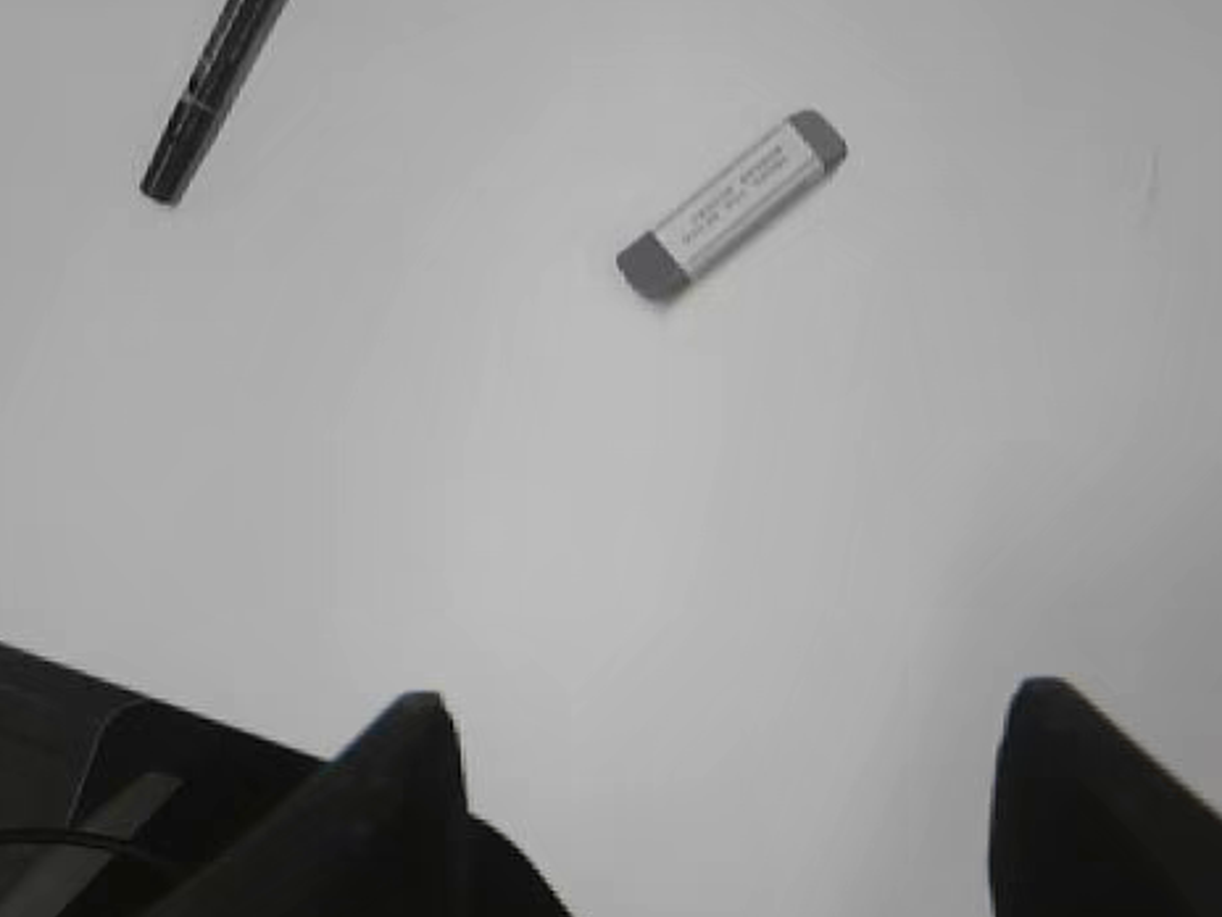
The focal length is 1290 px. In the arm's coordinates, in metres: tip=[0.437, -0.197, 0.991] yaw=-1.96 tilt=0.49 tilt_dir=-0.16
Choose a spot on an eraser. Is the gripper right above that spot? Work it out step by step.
Eraser: at (796, 156)
Where the gripper would land: (819, 660)
Offset right in the picture ≈ -0.004 m
Offset up in the picture ≈ 0.126 m
Picture right, in the arm's axes = (cos(yaw), sin(yaw)) = (cos(-1.96), sin(-1.96)) = (-0.379, -0.925)
Picture up, in the arm's axes = (-sin(yaw), cos(yaw)) = (0.925, -0.379)
Move = offset right × picture right + offset up × picture up = -0.004 × (-0.379, -0.925) + 0.126 × (0.925, -0.379) = (0.118, -0.044) m
Goal = tip + move = (0.437, -0.197) + (0.118, -0.044) = (0.555, -0.241) m
Distance to move = √(0.118² + (-0.044)²) = 0.126 m
Lined up (within 0.02 m)? 0.126 ≥ 0.02, so no
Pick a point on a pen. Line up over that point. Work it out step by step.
Pen: at (251, 25)
Where the gripper would land: (819, 660)
Offset right in the picture ≈ -0.145 m
Offset up in the picture ≈ 0.166 m
Picture right, in the arm's axes = (cos(yaw), sin(yaw)) = (cos(-1.96), sin(-1.96)) = (-0.379, -0.925)
Picture up, in the arm's axes = (-sin(yaw), cos(yaw)) = (0.925, -0.379)
Move = offset right × picture right + offset up × picture up = -0.145 × (-0.379, -0.925) + 0.166 × (0.925, -0.379) = (0.209, 0.071) m
Goal = tip + move = (0.437, -0.197) + (0.209, 0.071) = (0.646, -0.126) m
Distance to move = √(0.209² + 0.071²) = 0.221 m
Lined up before the move (within 0.02 m)? 0.221 ≥ 0.02, so no
